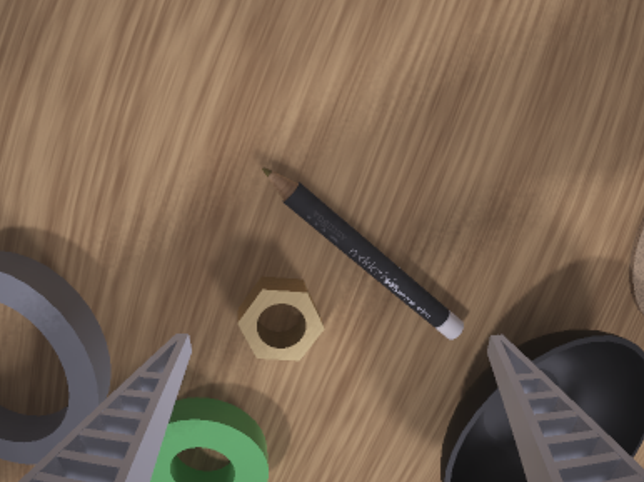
Tell me the gap between the fingertips and the roll of tape at <49, 312>. Round it. Use a full sentence.
Answer: Measured at the fingertips, my distance to the roll of tape at <49, 312> is 12 cm.
What horizontal-and-vertical displacement aligns the gripper with the spot at <386, 20>? Round it. Use a full sentence.
Answer: In the wrist camera view, aligning the jaws with the spot at <386, 20> takes a move of 2 cm right and 9 cm up.
how much distance between gripper fingers and the roll of tape at <222, 436>
Round it. Use a full sentence.
Answer: From the end effector fingertips to the roll of tape at <222, 436> it is 10 cm.
Across and up/down, how far is the bowl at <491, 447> from where the TCP is pointing? Round it. Use a full sentence.
Answer: You point straight at the bowl after moving 9 cm right and 13 cm down.
